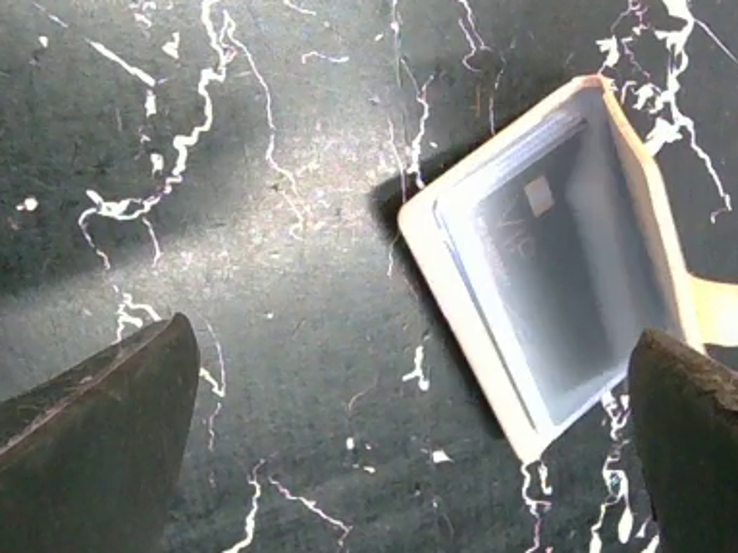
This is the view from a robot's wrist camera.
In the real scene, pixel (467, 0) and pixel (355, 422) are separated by 13 cm, point to point.
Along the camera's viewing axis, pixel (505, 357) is 28 cm out.
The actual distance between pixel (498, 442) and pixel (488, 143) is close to 11 cm.
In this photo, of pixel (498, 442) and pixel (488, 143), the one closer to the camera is pixel (488, 143).
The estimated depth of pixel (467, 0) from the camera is 24 cm.
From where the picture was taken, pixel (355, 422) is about 26 cm away.
